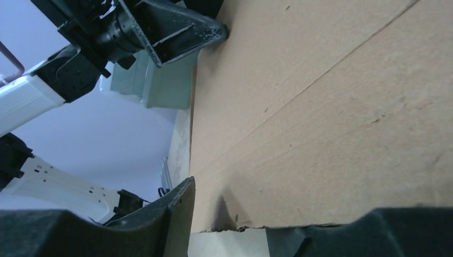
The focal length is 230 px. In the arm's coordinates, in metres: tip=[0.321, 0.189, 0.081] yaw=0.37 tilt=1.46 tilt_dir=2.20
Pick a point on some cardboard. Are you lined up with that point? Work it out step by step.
Cardboard: at (323, 128)
Where the gripper would land if it went straight down: (232, 173)
Offset right in the picture: about 0.076 m
Offset up in the picture: about -0.004 m
Picture right, in the arm's axes = (cos(yaw), sin(yaw)) = (cos(0.37), sin(0.37)) = (0.932, 0.362)
Picture up, in the arm's axes = (-sin(yaw), cos(yaw)) = (-0.362, 0.932)
Move = offset right * picture right + offset up * picture up = 0.076 * (0.932, 0.362) + (-0.004) * (-0.362, 0.932) = (0.072, 0.024) m
New position = tip + move = (0.321, 0.189) + (0.072, 0.024) = (0.393, 0.213) m
Length of the move = sqrt(0.072^2 + 0.024^2) = 0.076 m
Lined up (within 0.02 m)? 0.076 >= 0.02, so no
